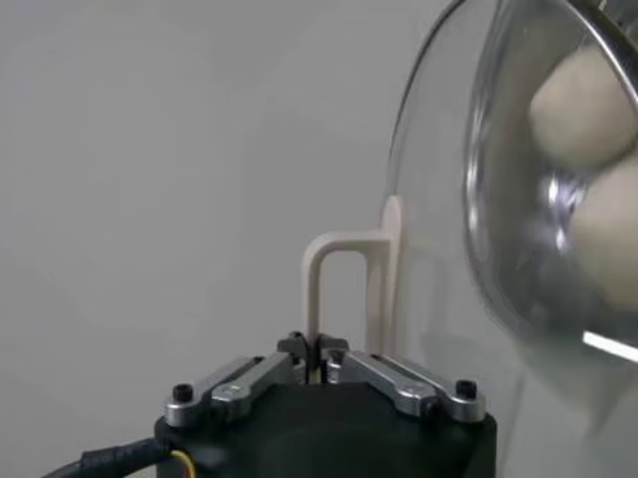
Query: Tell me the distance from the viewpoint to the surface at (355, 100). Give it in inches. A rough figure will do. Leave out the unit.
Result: 22
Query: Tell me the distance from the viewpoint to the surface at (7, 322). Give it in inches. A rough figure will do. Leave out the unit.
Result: 22
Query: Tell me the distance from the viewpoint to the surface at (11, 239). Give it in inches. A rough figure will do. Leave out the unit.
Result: 22
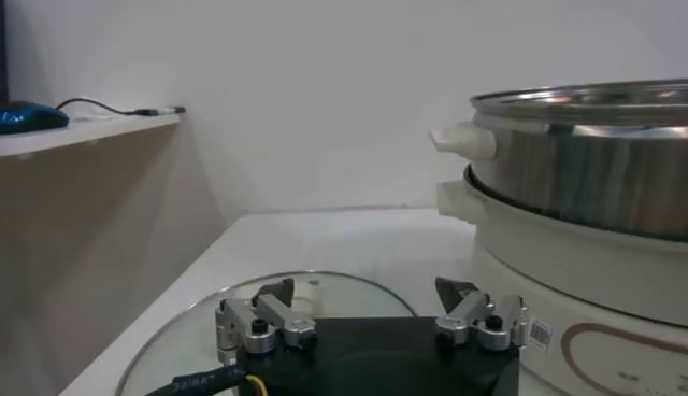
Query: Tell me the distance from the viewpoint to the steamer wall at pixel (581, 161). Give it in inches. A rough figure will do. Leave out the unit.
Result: 8
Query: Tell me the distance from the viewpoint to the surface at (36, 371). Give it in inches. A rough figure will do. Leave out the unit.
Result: 38
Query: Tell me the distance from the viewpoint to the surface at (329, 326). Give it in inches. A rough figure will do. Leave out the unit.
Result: 7
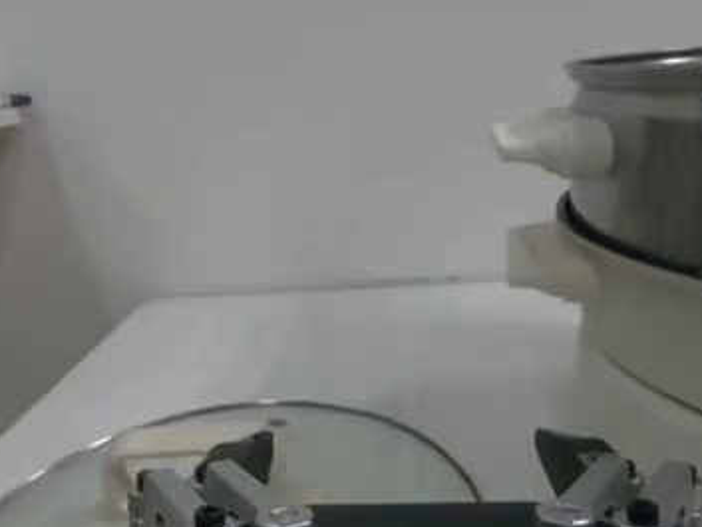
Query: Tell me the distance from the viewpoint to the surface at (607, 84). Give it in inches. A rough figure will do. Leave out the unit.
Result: 10
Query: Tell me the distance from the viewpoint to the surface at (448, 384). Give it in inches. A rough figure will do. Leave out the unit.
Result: 19
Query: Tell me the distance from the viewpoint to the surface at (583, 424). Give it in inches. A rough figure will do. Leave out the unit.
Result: 13
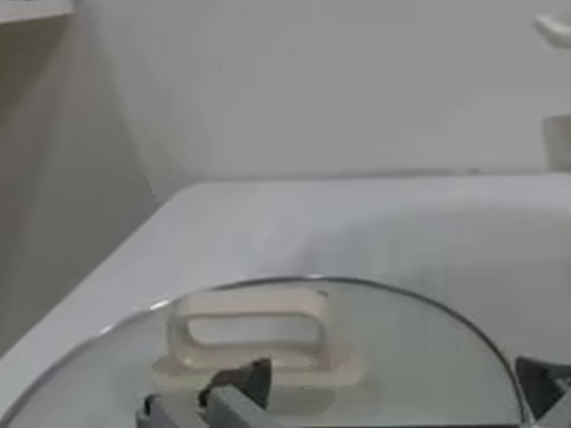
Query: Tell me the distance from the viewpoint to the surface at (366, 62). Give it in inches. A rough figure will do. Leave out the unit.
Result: 26
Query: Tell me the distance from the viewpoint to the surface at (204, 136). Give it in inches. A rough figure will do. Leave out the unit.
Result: 28
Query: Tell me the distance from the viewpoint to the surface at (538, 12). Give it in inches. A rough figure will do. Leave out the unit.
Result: 23
